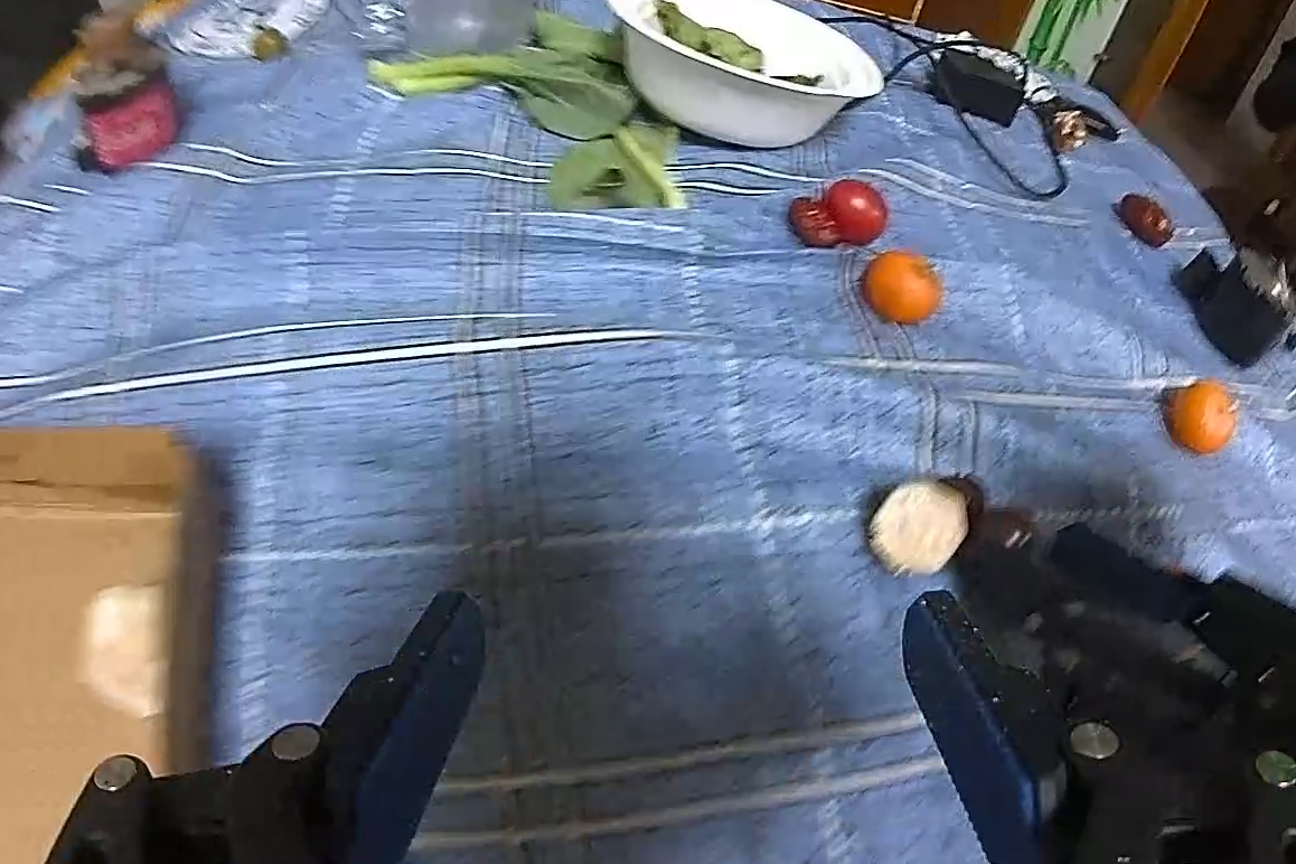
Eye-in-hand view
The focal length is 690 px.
Query: camera to the red tomato near (855, 205) distance pls
In cm, please. Reply in plain English.
Result: That's 29.2 centimetres.
Query: Check whether the orange near (899, 285) measures more than 5 centimetres from side to side. Answer yes or no.
Result: no
Query: Q: distance between the red tomato near (855, 205) and the orange near (899, 285)? In cm, please. Reply in plain English.
Result: About 4.9 centimetres apart.
Query: what is distance of the orange near (899, 285) to the camera
In cm, please. Reply in plain English.
Result: Somewhere near 26.7 centimetres.
